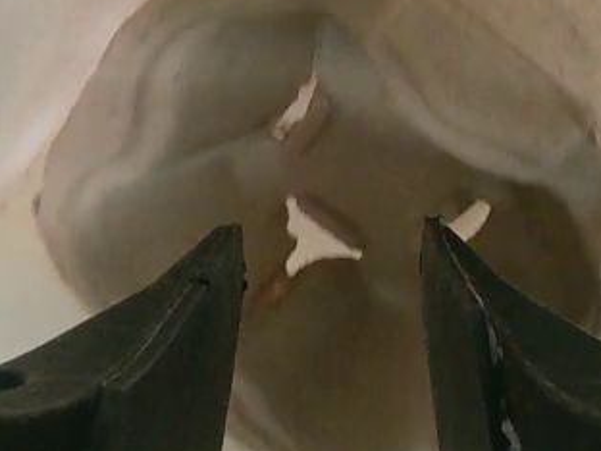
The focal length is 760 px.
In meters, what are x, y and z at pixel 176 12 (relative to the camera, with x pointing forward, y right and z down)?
(0.134, -0.022, -0.038)

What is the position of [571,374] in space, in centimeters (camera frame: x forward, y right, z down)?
(7.8, 2.8, 1.5)

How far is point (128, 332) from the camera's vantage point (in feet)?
0.308

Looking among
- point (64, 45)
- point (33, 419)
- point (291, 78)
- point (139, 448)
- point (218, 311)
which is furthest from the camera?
point (64, 45)

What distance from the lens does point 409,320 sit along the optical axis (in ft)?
0.539

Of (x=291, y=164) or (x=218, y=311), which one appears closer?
(x=218, y=311)

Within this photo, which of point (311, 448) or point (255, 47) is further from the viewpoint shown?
point (311, 448)

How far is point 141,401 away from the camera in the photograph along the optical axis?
0.078m

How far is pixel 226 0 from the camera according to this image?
13.2 centimetres

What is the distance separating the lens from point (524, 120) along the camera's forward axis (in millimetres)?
123

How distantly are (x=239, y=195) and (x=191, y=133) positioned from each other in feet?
0.062

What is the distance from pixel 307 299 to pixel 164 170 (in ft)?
0.133

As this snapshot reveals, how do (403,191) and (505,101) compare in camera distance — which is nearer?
(505,101)

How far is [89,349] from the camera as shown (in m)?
0.088

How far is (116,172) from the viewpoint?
0.480 feet

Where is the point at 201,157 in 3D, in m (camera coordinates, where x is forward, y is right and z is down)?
(0.151, -0.020, -0.014)

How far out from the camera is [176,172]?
150 millimetres

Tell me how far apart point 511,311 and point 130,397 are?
50 mm

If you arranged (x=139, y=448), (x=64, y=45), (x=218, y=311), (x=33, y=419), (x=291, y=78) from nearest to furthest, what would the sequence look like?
(x=33, y=419)
(x=139, y=448)
(x=218, y=311)
(x=291, y=78)
(x=64, y=45)

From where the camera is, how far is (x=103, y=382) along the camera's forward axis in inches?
3.01

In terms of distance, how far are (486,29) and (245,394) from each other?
8.5 cm

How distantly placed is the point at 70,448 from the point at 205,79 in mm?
92
